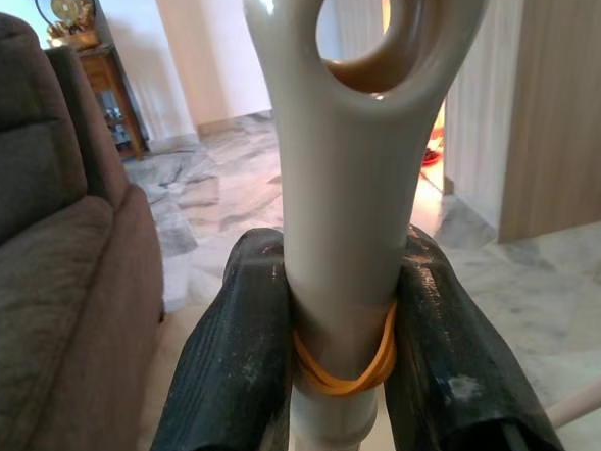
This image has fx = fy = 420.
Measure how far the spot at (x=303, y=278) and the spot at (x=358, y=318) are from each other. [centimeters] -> Straight-line distance, the spot at (x=303, y=278) to the spot at (x=358, y=318): 1.2 cm.
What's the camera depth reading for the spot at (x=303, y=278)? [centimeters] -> Measured from the camera, the spot at (x=303, y=278) is 6.8 cm away.
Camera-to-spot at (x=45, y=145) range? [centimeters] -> The camera's distance to the spot at (x=45, y=145) comes out to 88.6 cm.
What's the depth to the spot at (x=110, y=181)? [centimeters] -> From the viewpoint of this photo, the spot at (x=110, y=181) is 102.9 cm away.
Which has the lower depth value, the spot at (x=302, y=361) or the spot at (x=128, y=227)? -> For the spot at (x=302, y=361) versus the spot at (x=128, y=227), closer to the camera is the spot at (x=302, y=361).
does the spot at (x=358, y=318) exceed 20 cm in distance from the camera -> No.
